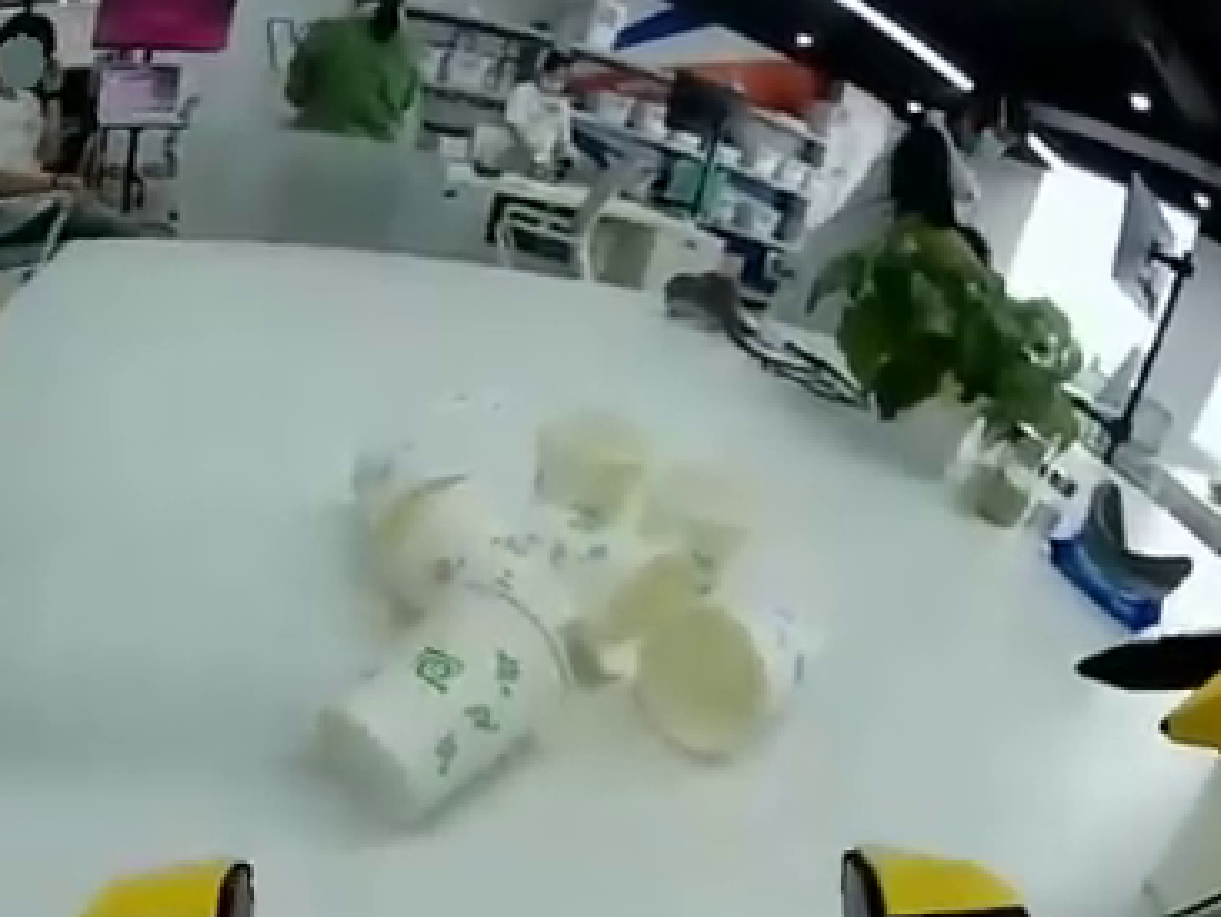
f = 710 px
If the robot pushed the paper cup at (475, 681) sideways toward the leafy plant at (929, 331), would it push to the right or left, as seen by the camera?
Right.
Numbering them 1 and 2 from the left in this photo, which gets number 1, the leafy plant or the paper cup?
The paper cup.
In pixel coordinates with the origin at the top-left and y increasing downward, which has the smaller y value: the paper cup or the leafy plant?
The leafy plant.
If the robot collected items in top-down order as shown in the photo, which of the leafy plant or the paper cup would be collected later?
The paper cup.
